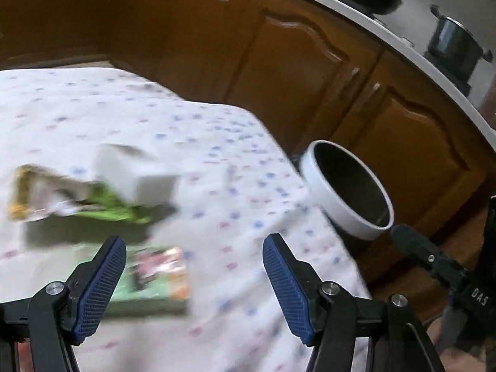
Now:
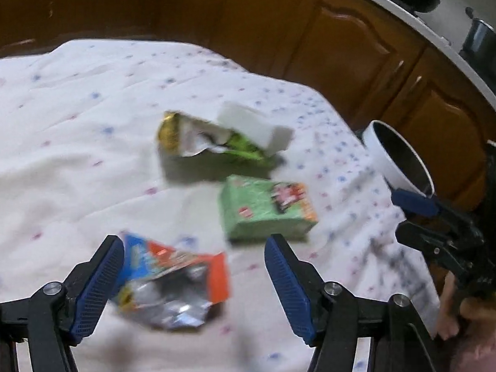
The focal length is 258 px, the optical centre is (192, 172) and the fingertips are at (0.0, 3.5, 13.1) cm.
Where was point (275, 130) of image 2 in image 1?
[142, 182]
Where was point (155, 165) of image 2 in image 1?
[17, 225]
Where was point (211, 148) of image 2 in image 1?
[60, 210]
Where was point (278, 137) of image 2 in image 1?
[150, 188]
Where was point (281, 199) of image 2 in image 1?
[144, 270]
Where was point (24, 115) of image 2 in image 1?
out of view
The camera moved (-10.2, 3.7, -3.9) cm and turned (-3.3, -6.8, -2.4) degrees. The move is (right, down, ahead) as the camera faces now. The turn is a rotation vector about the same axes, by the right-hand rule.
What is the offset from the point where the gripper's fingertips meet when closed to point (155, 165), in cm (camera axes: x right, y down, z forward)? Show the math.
Match in image 1: (17, 225)
Lens distortion: too large to triangulate
Depth by eye ≈ 25.2 cm
Right of the camera = (x - centre x) · depth / focal length = (155 - 192) · 25.2 / 258 = -3.6 cm
Down from the camera = (y - centre y) · depth / focal length = (165 - 172) · 25.2 / 258 = -0.7 cm
Offset = (right, down, depth) - fingertips = (-3.6, -0.7, 25.2) - (0.0, 3.5, 13.1) = (-3.6, -4.2, 12.1) cm
Between the fingers? no
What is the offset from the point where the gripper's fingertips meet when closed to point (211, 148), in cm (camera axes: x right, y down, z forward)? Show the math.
Match in image 1: (60, 210)
Lens distortion: too large to triangulate
Depth by eye ≈ 23.6 cm
Right of the camera = (x - centre x) · depth / focal length = (211 - 192) · 23.6 / 258 = 1.7 cm
Down from the camera = (y - centre y) · depth / focal length = (148 - 172) · 23.6 / 258 = -2.2 cm
Offset = (right, down, depth) - fingertips = (1.7, -2.2, 23.6) - (0.0, 3.5, 13.1) = (1.7, -5.7, 10.5) cm
Between the fingers? no
